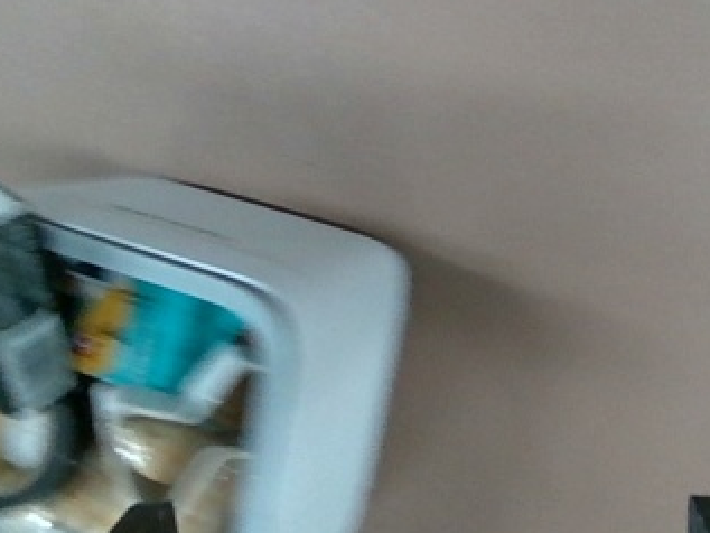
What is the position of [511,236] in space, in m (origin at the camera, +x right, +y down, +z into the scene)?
(0.065, -0.013, 0.353)

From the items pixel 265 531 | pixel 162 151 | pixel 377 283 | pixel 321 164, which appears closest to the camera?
pixel 265 531

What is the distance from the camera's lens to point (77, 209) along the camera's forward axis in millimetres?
309

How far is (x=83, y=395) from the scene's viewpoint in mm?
313

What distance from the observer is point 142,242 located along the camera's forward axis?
0.280 metres

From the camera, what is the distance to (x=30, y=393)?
0.295m

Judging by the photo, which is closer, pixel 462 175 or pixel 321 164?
pixel 462 175

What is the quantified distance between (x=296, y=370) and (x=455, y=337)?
121mm

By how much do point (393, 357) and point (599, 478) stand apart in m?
0.101

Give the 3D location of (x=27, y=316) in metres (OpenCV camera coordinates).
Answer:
(-0.098, 0.015, 0.284)

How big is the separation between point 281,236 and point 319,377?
0.070 metres

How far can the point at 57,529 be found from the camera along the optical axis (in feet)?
1.088

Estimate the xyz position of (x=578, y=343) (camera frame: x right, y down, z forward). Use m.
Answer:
(0.092, 0.032, 0.350)

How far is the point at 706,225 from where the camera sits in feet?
1.051

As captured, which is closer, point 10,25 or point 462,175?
point 462,175

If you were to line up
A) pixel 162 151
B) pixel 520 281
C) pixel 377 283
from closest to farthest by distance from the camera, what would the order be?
pixel 377 283 → pixel 520 281 → pixel 162 151

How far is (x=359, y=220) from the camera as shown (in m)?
0.378

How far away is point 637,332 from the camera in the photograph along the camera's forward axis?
339mm

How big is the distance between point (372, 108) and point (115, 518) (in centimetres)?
18.2

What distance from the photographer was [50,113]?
0.431 meters

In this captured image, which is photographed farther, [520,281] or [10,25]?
[10,25]

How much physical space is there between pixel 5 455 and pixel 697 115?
0.277 meters

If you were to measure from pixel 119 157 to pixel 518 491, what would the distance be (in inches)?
9.28
